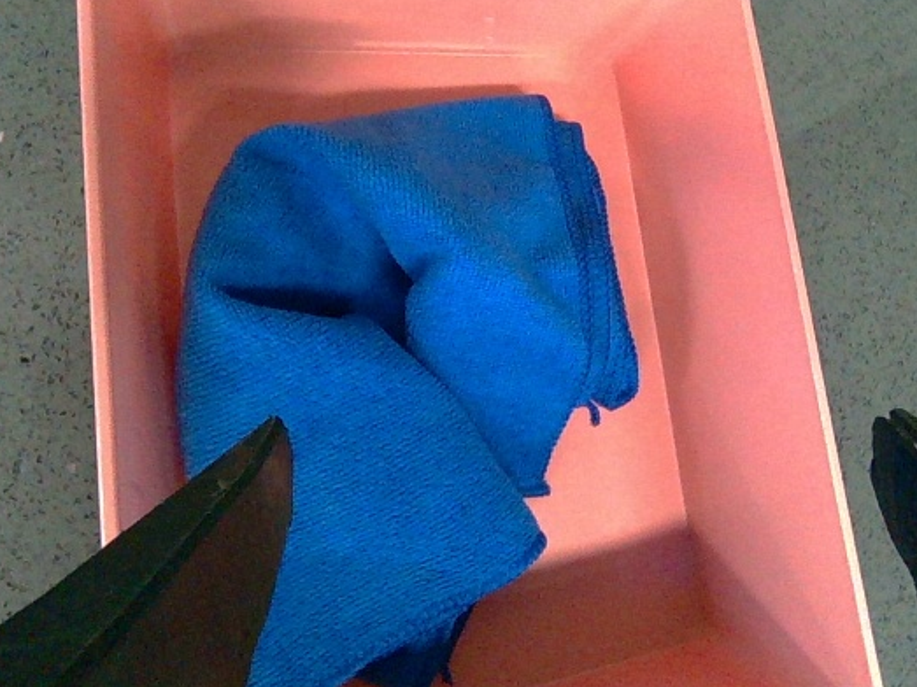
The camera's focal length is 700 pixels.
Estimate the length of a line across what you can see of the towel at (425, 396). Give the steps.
Real span ≈ 19.6 cm
Opposite edges: (180, 430), (637, 367)
Span in pixels = √((637 − 180)² + (430 − 367)²) = 461 px
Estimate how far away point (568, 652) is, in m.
0.32
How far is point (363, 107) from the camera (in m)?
0.34
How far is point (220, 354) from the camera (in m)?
0.24
